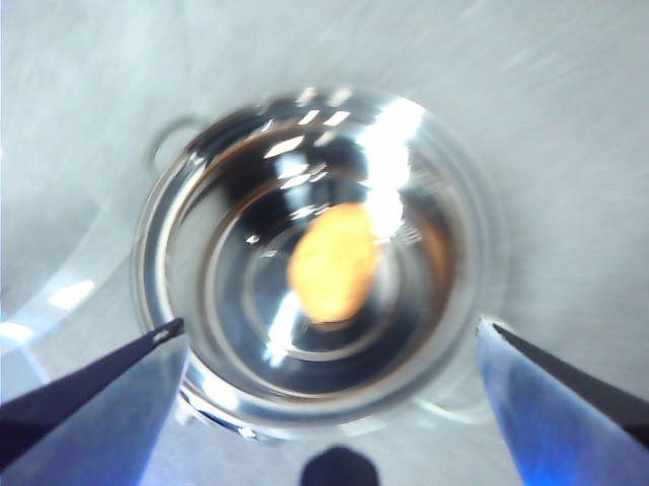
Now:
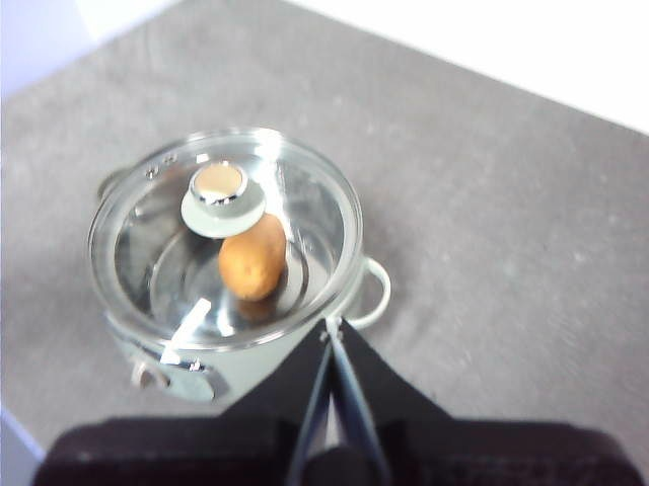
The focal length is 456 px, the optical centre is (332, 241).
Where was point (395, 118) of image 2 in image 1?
[547, 48]
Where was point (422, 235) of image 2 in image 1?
[555, 236]
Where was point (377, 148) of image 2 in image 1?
[514, 93]
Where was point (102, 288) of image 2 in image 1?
[147, 310]
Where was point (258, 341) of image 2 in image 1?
[333, 429]
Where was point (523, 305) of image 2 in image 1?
out of view
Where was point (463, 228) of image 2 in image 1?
[615, 234]
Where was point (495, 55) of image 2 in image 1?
out of view
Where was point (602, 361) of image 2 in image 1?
out of view
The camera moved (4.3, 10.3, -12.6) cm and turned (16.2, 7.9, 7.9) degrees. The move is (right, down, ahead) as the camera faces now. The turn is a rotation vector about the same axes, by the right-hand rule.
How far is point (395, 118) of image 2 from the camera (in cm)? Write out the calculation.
Same point in image 1: (547, 48)
Lens distortion: small
Corrected for the turn = (547, 48) rotated by (-16.2, -7.9, -7.9) degrees = (445, 173)
Parallax in y = 173 - 118 = 55 px
Pixels from centre = 173 - 241 = -68 px
Depth = (focal length * move down - pixels from centre * move ahead) / parallax = (456 * 10.3 - (-68) * (-12.6)) / 55 = (4696.8 - 856.8) / 55 = 3840 / 55 = 69.8 cm
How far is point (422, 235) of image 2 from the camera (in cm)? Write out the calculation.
Same point in image 1: (555, 236)
Lens distortion: small
Corrected for the turn = (555, 236) rotated by (-16.2, -7.9, -7.9) degrees = (492, 338)
Parallax in y = 338 - 235 = 103 px
Pixels from centre = 338 - 241 = 97 px
Depth = (focal length * move down - pixels from centre * move ahead) / parallax = (456 * 10.3 - 97 * (-12.6)) / 103 = (4696.8 - (-1222.2)) / 103 = 5919 / 103 = 57.5 cm
